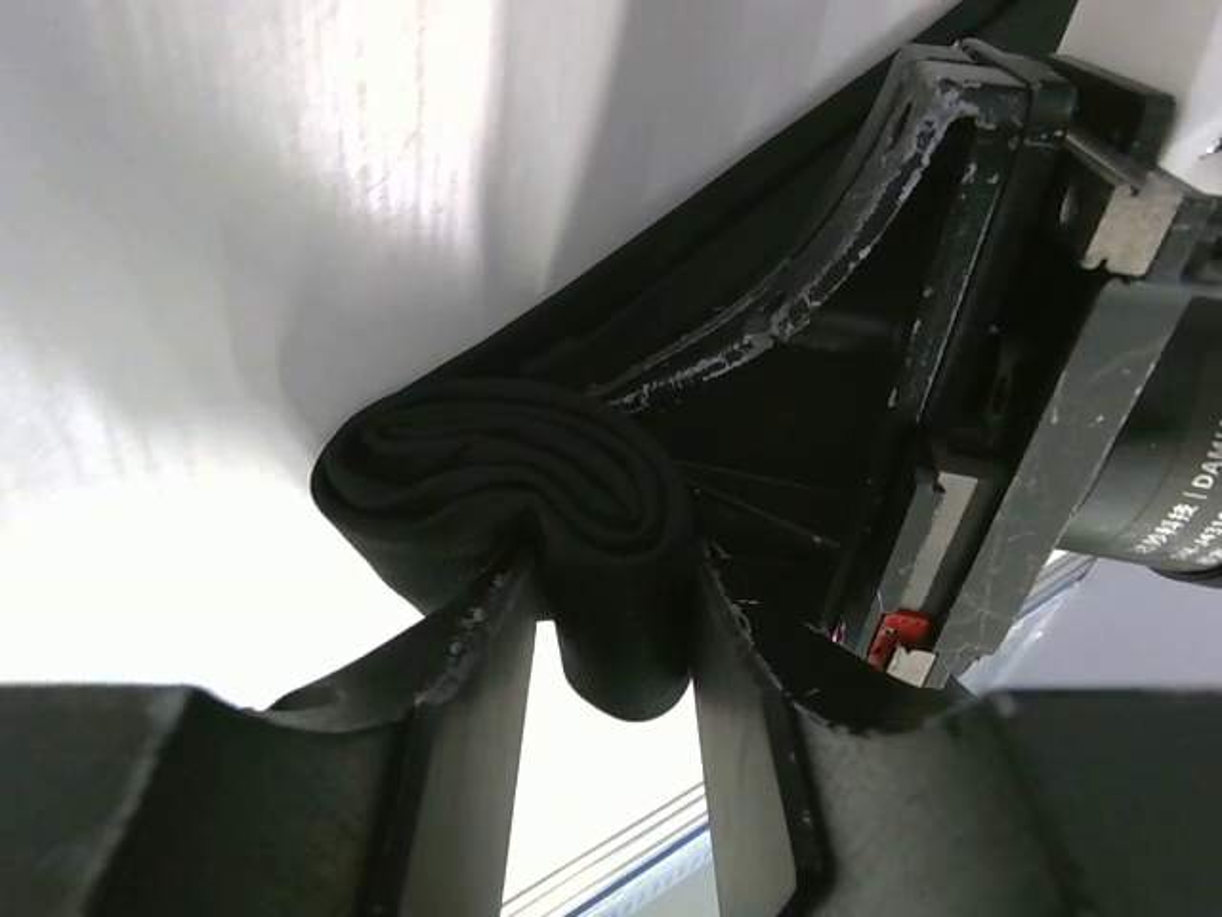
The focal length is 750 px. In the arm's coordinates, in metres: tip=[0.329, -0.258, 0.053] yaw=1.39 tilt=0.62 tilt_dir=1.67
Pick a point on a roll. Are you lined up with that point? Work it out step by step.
Roll: at (506, 461)
Going straight down, the gripper lands at: (608, 553)
Gap right in the picture ≈ -0.011 m
Gap up in the picture ≈ 0.017 m
Picture right, in the arm's axes = (cos(yaw), sin(yaw)) = (cos(1.39), sin(1.39)) = (0.180, 0.984)
Picture up, in the arm's axes = (-sin(yaw), cos(yaw)) = (-0.984, 0.180)
Move = gap right × picture right + gap up × picture up = -0.011 × (0.180, 0.984) + 0.017 × (-0.984, 0.180) = (-0.019, -0.008) m
Target = tip + move = (0.329, -0.258) + (-0.019, -0.008) = (0.310, -0.266) m
Length of the move = √((-0.019)² + (-0.008)²) = 0.021 m
Lined up (within 0.02 m)? 0.021 ≥ 0.02, so no
